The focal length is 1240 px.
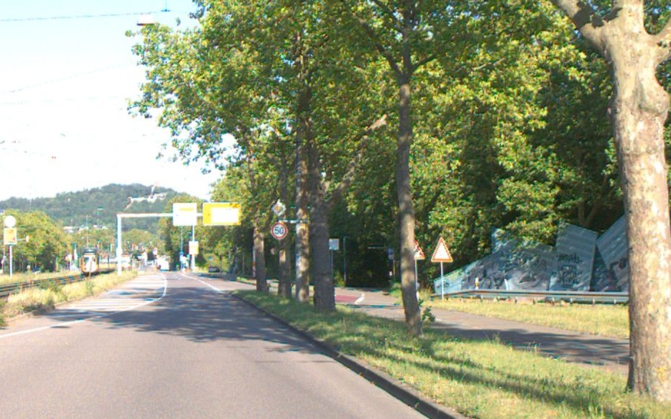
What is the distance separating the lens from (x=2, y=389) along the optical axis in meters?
14.9

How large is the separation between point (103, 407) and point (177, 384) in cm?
291

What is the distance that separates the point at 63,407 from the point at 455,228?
57345 mm

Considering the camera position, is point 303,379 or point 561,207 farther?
point 561,207

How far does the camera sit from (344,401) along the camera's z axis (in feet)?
47.5

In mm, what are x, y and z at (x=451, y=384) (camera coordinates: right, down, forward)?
(1306, 1901, 14199)

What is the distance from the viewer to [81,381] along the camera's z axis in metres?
16.3

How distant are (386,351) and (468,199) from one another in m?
52.7

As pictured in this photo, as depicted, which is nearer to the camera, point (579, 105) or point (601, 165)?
point (579, 105)

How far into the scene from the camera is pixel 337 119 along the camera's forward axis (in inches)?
1498

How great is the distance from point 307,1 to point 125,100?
21742 millimetres

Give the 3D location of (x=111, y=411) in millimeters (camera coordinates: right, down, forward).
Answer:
(-2364, 2046, 12904)

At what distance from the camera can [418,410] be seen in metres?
13.6

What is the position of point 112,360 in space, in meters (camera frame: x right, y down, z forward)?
(-3.63, 2.34, 19.90)

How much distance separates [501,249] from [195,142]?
18190 millimetres

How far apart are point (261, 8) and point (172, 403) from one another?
19563 mm

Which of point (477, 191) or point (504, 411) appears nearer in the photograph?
point (504, 411)

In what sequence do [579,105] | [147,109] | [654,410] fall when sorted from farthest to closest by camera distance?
[579,105], [147,109], [654,410]

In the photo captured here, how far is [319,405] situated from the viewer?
13983 mm

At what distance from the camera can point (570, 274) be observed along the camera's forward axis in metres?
62.1

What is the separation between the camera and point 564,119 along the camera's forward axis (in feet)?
201

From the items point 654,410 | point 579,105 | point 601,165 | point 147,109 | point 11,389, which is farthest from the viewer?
point 601,165

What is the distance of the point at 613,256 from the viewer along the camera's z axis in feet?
197
